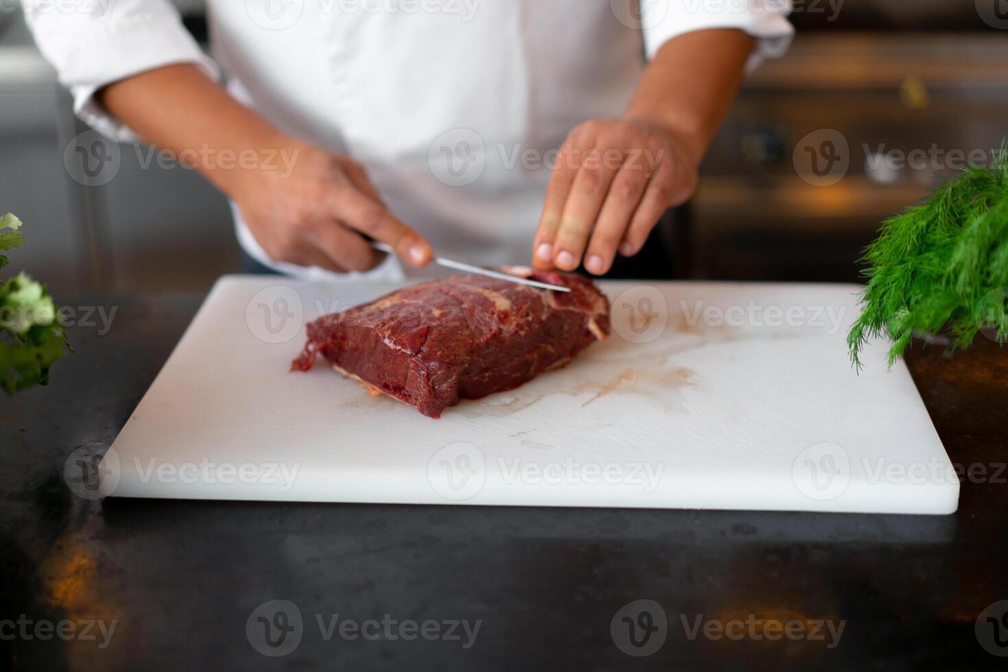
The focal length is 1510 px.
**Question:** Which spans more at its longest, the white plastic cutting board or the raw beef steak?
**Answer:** That would be the white plastic cutting board.

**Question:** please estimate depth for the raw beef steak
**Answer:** It's about 95.8 cm away.

